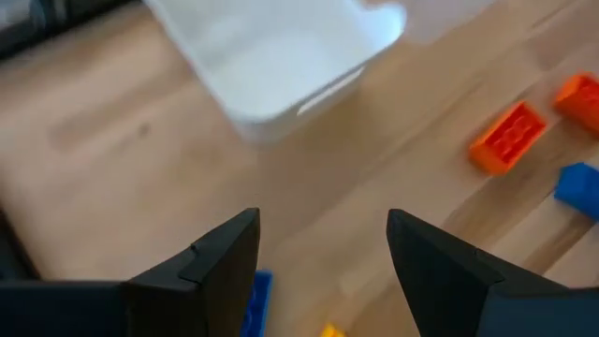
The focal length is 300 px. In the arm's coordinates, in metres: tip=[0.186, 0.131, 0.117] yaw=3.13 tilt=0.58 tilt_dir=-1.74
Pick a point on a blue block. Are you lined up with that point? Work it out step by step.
Blue block: at (577, 190)
Where the gripper would land: (297, 234)
Gap right in the image ~ 0.238 m
Gap up in the image ~ 0.035 m
Image right, in the arm's axes = (cos(yaw), sin(yaw)) = (cos(3.13), sin(3.13)) = (-1.000, 0.012)
Image up, in the arm's axes = (-sin(yaw), cos(yaw)) = (-0.012, -1.000)
Move = gap right * image right + gap up * image up = 0.238 * (-1.000, 0.012) + 0.035 * (-0.012, -1.000) = (-0.238, -0.032) m
Goal = tip + move = (0.186, 0.131) + (-0.238, -0.032) = (-0.052, 0.099) m
Length of the move = sqrt((-0.238)**2 + (-0.032)**2) = 0.240 m
Lined up (within 0.02 m)? 0.240 >= 0.02, so no
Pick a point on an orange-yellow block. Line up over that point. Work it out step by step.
Orange-yellow block: at (504, 143)
Where the gripper would land: (297, 234)
Gap right in the image ~ 0.176 m
Gap up in the image ~ 0.074 m
Image right, in the arm's axes = (cos(yaw), sin(yaw)) = (cos(3.13), sin(3.13)) = (-1.000, 0.012)
Image up, in the arm's axes = (-sin(yaw), cos(yaw)) = (-0.012, -1.000)
Move = gap right * image right + gap up * image up = 0.176 * (-1.000, 0.012) + 0.074 * (-0.012, -1.000) = (-0.177, -0.072) m
Goal = tip + move = (0.186, 0.131) + (-0.177, -0.072) = (0.009, 0.059) m
Length of the move = sqrt((-0.177)**2 + (-0.072)**2) = 0.191 m
Lined up before the move (within 0.02 m)? 0.191 >= 0.02, so no
